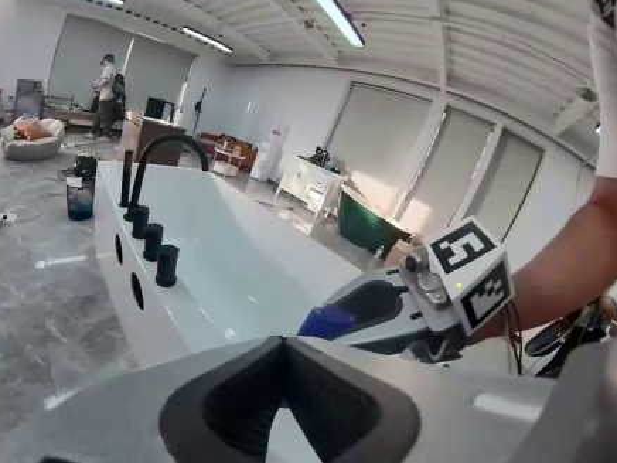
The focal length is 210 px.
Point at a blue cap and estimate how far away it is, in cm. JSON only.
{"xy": [329, 323], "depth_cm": 20.2}
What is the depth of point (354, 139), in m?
3.65
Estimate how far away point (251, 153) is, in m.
4.72
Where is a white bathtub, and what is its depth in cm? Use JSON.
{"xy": [241, 278], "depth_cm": 120.9}
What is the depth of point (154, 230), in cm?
46.0
